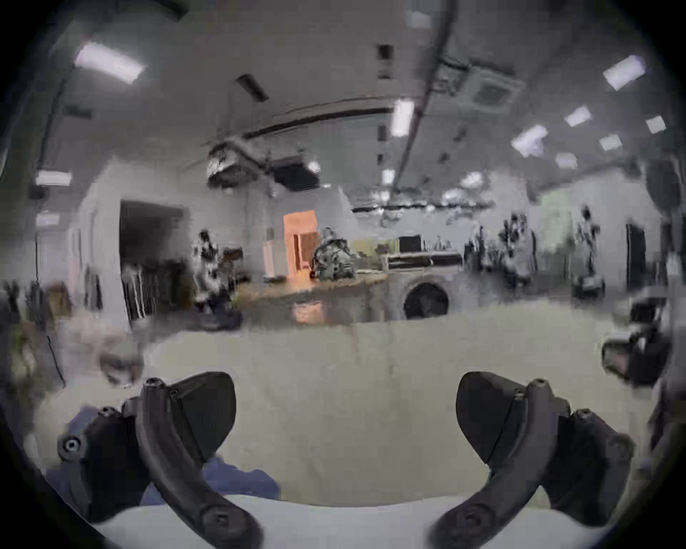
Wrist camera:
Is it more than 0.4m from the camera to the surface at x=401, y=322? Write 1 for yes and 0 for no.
1
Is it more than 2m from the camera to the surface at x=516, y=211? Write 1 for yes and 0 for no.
1
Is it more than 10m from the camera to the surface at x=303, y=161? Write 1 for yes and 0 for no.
0
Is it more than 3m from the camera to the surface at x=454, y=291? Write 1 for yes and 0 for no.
0
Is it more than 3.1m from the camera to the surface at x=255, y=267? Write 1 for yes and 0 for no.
1
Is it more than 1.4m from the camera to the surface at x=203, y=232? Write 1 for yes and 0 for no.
1
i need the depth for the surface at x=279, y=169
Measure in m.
Depth: 4.85m.
